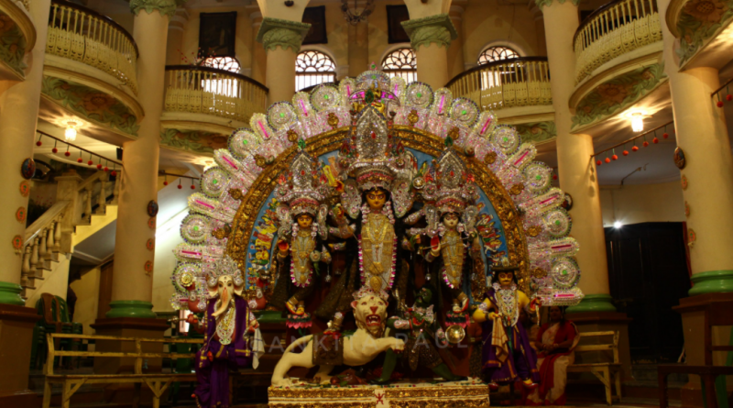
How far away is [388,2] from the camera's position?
651 inches

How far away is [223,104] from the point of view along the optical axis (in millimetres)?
12094

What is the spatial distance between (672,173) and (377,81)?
35.7ft

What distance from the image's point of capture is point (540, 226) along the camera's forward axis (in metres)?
6.05

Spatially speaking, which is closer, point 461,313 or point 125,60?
point 461,313

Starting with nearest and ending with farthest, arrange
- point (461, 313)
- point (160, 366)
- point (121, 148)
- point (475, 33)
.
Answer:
point (461, 313) < point (160, 366) < point (121, 148) < point (475, 33)

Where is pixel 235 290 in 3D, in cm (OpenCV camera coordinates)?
(-125, 82, 572)

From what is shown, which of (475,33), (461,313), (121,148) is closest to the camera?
(461,313)

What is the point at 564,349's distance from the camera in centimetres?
743

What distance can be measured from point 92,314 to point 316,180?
11.0m

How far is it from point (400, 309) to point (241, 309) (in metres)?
1.53

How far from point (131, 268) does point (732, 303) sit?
347 inches

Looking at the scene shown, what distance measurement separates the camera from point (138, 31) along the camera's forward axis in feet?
37.3

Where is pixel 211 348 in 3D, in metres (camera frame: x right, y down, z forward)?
(-1.44, 1.34, 5.55)

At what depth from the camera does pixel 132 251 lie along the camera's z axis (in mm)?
10375

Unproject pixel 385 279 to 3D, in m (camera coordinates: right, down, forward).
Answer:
(0.18, 0.73, 5.85)

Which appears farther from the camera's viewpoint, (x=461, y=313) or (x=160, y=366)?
(x=160, y=366)

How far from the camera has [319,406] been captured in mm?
4988

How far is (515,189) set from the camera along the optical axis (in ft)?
20.3

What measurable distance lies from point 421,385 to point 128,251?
697cm

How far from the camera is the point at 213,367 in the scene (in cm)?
561

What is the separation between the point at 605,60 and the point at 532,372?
20.1 feet
